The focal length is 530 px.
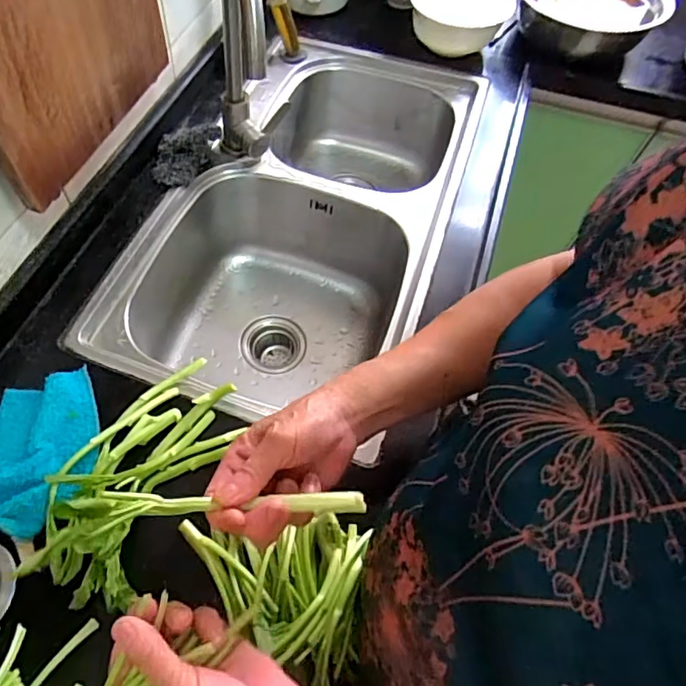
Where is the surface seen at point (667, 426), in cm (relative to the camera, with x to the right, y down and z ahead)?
(11.4, 2.9, 20.9)

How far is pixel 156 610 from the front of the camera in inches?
13.42

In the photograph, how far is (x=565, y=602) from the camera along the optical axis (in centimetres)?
22.0

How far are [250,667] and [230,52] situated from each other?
2.383 feet

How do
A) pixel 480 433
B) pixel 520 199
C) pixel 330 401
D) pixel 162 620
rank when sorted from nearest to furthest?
pixel 480 433 < pixel 162 620 < pixel 330 401 < pixel 520 199

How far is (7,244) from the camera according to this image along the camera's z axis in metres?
0.588

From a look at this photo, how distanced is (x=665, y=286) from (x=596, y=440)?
6.5cm

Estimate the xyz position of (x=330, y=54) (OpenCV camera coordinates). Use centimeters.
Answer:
(-3.3, -59.2, 105.0)

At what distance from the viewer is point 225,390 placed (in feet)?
1.952

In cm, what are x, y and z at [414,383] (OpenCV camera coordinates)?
(5.2, 3.0, 42.9)

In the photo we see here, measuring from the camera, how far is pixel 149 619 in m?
0.336

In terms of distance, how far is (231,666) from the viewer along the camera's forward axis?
350mm

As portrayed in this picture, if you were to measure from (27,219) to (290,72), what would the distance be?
62.3 centimetres

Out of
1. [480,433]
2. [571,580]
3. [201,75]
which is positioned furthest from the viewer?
[201,75]

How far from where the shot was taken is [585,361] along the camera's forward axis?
235 mm

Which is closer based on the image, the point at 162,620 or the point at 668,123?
the point at 162,620

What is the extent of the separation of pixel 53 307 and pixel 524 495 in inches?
24.83

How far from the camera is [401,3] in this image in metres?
1.160

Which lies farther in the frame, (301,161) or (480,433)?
(301,161)

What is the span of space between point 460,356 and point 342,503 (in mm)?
149

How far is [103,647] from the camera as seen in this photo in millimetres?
475
